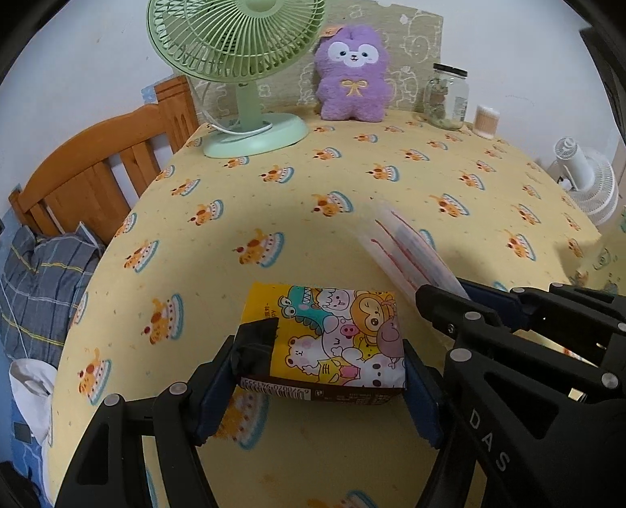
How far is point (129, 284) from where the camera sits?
6.54 inches

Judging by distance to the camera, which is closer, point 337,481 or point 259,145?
point 337,481

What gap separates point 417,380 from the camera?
7.7 cm

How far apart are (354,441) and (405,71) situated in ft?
2.070

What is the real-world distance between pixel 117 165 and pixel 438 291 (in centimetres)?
75.3

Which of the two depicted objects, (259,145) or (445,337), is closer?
(445,337)

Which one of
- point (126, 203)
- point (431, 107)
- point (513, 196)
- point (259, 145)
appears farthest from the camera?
point (126, 203)

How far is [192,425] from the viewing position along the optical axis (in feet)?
0.188

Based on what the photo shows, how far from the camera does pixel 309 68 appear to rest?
16.56 inches

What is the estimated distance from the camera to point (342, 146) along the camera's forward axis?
31.6cm

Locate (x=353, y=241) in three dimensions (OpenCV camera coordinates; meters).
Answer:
(0.030, -0.009, 0.185)

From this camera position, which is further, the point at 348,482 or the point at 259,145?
the point at 259,145

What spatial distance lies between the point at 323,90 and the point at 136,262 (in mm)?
412

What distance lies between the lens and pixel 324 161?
11.21 inches

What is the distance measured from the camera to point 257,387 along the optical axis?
0.094 m

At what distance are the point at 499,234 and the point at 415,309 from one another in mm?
135

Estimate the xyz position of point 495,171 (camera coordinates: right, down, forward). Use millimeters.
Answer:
(269, -129, 282)

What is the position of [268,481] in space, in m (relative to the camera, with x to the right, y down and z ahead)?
(-0.022, 0.105, 0.078)

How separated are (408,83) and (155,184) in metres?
0.546

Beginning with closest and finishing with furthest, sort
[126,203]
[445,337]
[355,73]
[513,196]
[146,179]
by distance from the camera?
1. [445,337]
2. [513,196]
3. [355,73]
4. [146,179]
5. [126,203]

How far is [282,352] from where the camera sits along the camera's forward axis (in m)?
0.096

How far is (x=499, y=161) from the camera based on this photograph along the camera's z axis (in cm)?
31.3

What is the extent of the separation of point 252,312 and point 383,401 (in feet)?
0.235
